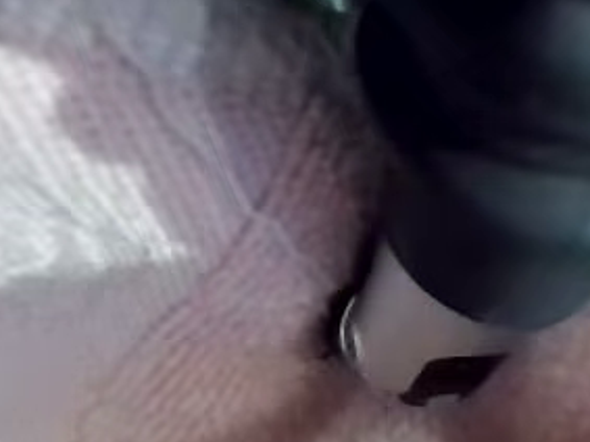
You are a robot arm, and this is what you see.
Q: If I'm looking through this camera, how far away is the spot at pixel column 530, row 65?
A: 5.7 centimeters
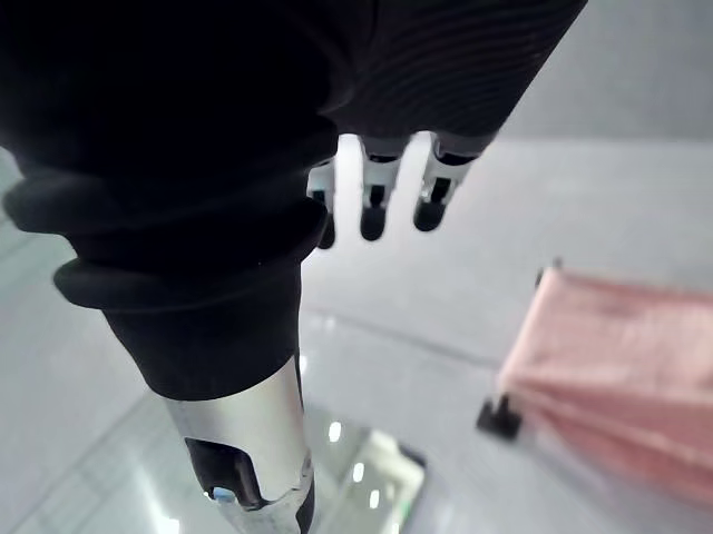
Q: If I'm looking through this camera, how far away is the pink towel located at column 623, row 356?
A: 53.4 centimeters
